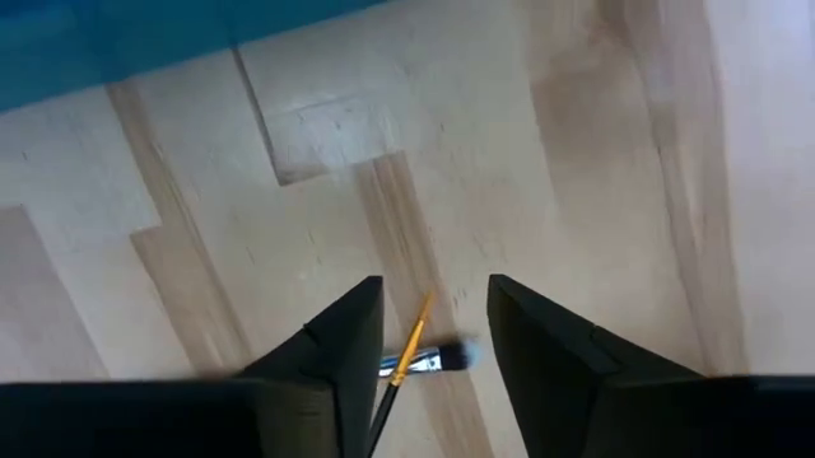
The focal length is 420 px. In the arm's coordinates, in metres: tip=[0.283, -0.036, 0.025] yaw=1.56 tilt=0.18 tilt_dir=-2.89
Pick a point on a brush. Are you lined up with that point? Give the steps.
Brush: at (411, 346)
Where the gripper would land: (440, 258)
Gap right in the image ≈ -0.010 m
Gap up in the image ≈ -0.033 m
Image right, in the arm's axes = (cos(yaw), sin(yaw)) = (cos(1.56), sin(1.56)) = (0.011, 1.000)
Image up, in the arm's axes = (-sin(yaw), cos(yaw)) = (-1.000, 0.011)
Move = gap right * image right + gap up * image up = -0.010 * (0.011, 1.000) + (-0.033) * (-1.000, 0.011) = (0.033, -0.010) m
New position = tip + move = (0.283, -0.036) + (0.033, -0.010) = (0.316, -0.046) m
Length of the move = sqrt(0.033^2 + (-0.010)^2) = 0.034 m
Lined up (within 0.02 m)? 0.034 >= 0.02, so no
